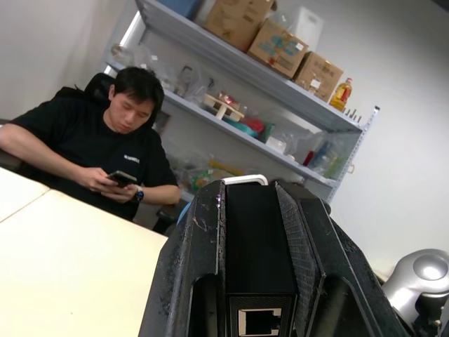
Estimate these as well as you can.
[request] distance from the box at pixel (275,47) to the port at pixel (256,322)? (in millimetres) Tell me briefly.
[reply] Around 1510 millimeters.
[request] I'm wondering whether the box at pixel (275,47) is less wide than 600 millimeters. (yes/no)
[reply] yes
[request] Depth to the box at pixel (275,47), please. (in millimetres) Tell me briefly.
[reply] 1405 millimeters or so.
